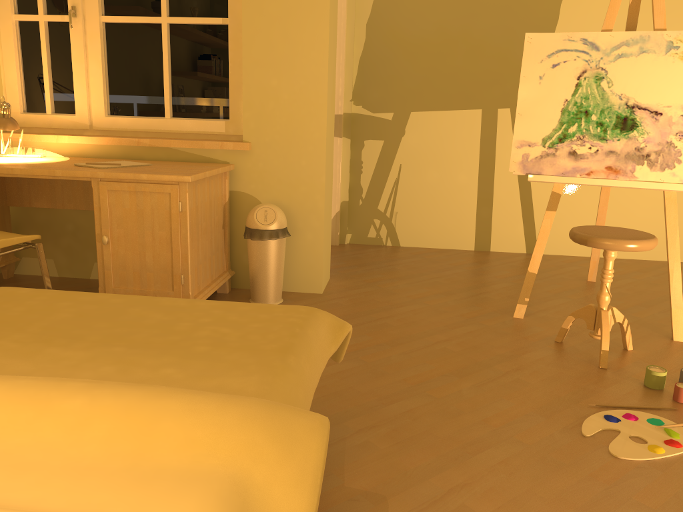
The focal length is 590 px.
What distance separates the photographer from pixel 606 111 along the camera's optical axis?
9.44 ft

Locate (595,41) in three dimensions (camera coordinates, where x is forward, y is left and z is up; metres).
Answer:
(2.90, -1.24, 1.05)

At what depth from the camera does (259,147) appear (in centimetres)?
324

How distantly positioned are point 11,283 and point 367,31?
2.93m

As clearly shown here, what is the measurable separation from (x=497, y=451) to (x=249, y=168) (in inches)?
81.0

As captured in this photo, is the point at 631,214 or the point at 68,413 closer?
the point at 68,413

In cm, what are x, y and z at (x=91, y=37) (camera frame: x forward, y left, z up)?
(333, 141, 123)

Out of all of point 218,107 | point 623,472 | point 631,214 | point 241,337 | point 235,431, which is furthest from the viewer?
point 631,214

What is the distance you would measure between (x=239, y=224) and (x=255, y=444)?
7.97 ft

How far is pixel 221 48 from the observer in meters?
3.29

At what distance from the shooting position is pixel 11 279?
3466 mm

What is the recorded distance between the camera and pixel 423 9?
169 inches

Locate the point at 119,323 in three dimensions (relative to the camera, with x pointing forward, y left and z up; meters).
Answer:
(1.63, 0.61, -0.18)

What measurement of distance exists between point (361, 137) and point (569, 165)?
1.94m

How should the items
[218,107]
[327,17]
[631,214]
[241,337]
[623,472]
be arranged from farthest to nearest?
[631,214] > [218,107] > [327,17] > [623,472] > [241,337]

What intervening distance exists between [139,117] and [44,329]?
2129 millimetres

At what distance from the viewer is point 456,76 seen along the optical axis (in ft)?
14.3

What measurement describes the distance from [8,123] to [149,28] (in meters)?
0.93

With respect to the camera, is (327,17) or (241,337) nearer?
(241,337)

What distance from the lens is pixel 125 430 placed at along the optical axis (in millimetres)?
1036

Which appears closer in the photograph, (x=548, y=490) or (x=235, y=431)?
(x=235, y=431)

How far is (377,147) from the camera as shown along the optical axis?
4.55 m

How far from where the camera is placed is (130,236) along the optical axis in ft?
8.90
